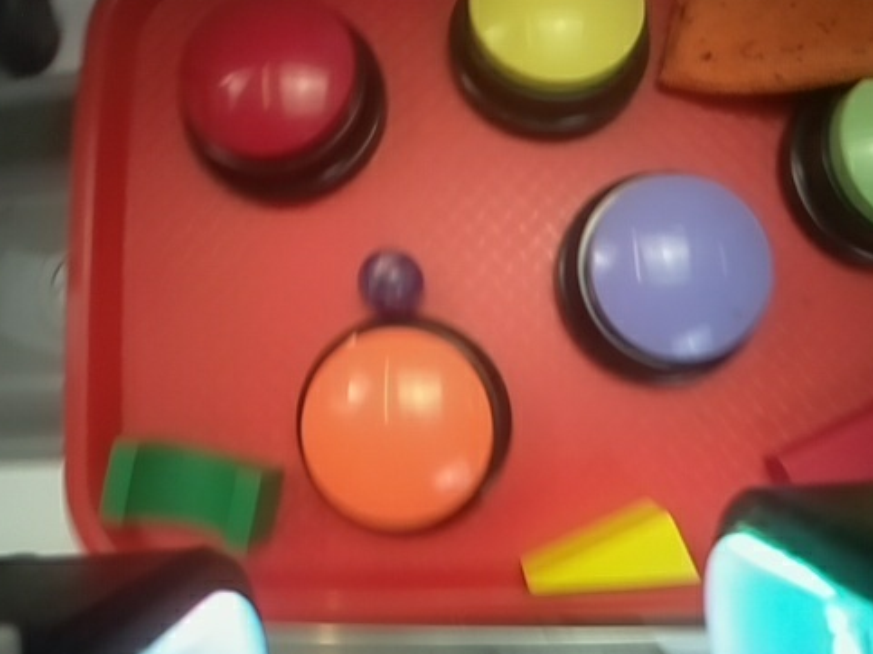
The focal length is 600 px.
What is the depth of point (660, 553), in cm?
22.7
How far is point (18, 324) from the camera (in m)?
0.25
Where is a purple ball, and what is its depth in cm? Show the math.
Location: (391, 282)
Endpoints: (358, 282), (423, 282)
Size in pixels = 423 - 358 = 65 px
Physical size ≈ 2.5 cm
Distance from the camera = focal length · physical size / size in pixels = 600 · 2.5 / 65 = 23.1 cm
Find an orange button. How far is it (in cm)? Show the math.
Location: (396, 425)
Endpoints: (397, 326), (397, 530)
Size in pixels = 530 - 326 = 204 px
Physical size ≈ 7.5 cm
Distance from the camera = focal length · physical size / size in pixels = 600 · 7.5 / 204 = 22.1 cm
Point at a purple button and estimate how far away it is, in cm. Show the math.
Location: (673, 268)
Endpoints: (577, 270), (772, 270)
Size in pixels = 772 - 577 = 195 px
Physical size ≈ 7.5 cm
Distance from the camera = focal length · physical size / size in pixels = 600 · 7.5 / 195 = 23.1 cm
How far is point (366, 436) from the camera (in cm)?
21.6
